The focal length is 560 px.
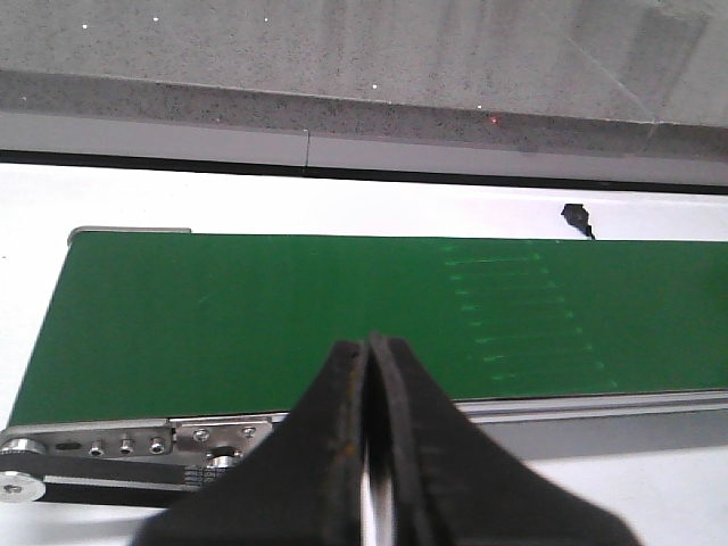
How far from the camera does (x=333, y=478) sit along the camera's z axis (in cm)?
6.7

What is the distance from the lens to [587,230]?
0.603 metres

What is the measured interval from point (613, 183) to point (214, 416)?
0.571m

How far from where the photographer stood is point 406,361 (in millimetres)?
106

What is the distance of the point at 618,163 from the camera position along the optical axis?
2.167 ft

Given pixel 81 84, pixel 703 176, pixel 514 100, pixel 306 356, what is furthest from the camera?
pixel 703 176

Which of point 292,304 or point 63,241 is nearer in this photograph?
point 292,304

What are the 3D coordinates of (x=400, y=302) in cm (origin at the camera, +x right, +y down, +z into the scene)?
(2.5, 3.7, 38.2)

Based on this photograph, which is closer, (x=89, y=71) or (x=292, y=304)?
(x=292, y=304)

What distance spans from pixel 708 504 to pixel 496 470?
397mm

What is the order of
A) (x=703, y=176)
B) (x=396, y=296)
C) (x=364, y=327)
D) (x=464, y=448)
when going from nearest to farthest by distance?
(x=464, y=448), (x=364, y=327), (x=396, y=296), (x=703, y=176)

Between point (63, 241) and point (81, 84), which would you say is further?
point (81, 84)

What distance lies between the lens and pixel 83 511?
0.316 metres

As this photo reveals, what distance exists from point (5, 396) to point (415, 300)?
275mm

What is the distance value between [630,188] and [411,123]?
306 mm

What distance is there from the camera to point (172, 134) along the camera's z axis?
21.95 inches

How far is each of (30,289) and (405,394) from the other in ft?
1.401

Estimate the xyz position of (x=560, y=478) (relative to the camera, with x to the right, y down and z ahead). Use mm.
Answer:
(130, 153, 373)

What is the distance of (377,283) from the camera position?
0.392m

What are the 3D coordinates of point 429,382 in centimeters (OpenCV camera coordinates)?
(1.1, 2.3, 9.7)

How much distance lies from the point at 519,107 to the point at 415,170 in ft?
0.418

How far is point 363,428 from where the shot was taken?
0.090 meters

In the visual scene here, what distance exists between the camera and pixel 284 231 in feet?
1.738
